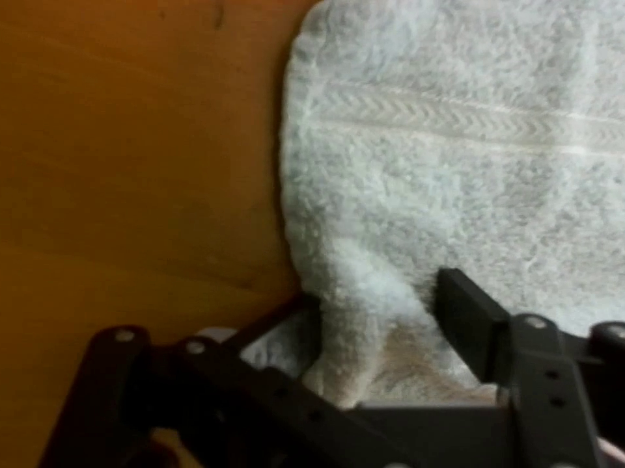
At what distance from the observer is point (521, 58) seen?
0.519ft

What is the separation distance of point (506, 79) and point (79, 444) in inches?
6.08

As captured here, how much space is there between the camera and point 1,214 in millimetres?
108

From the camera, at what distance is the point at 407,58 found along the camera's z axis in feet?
0.468

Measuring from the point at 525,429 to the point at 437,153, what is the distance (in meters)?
0.093

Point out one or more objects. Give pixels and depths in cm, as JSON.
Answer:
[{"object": "towel", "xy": [491, 195], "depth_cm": 16.2}]

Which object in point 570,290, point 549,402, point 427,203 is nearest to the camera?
point 549,402

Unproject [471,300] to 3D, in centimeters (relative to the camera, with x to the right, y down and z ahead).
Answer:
(4.6, 1.9, 14.1)

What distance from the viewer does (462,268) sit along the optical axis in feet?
0.536

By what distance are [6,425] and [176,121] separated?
8.8 cm

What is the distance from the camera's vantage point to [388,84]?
142 millimetres

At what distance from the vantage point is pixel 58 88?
109mm

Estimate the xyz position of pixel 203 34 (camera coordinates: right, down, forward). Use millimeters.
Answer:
(-28, -51, 121)

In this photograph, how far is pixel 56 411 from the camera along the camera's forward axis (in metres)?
0.121

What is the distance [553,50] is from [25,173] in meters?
0.163

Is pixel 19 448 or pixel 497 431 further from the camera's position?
pixel 19 448

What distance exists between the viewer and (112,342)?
0.112 metres

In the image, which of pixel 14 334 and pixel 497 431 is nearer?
pixel 497 431
